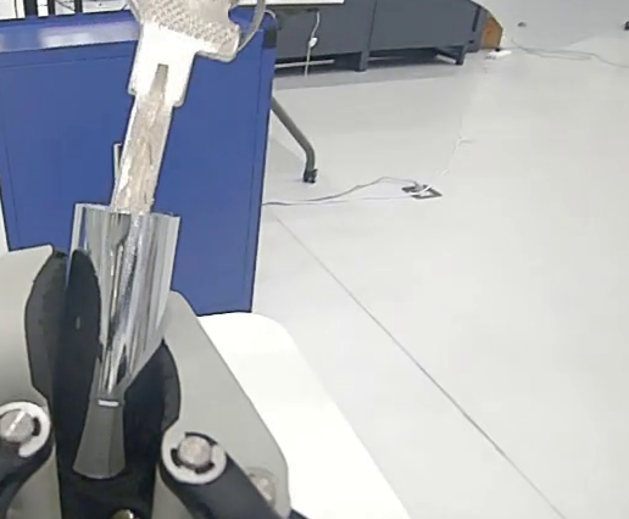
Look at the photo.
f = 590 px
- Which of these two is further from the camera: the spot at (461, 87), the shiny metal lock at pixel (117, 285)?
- The spot at (461, 87).
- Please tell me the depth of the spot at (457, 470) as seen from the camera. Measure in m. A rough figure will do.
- Around 1.37m.
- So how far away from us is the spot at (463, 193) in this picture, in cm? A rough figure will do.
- Around 270cm.
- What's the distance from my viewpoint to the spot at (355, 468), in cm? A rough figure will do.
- Around 51cm.
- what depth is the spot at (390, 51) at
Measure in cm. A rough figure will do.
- Around 454cm.
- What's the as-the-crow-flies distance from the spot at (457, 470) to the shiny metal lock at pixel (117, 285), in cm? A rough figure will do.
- Around 139cm.
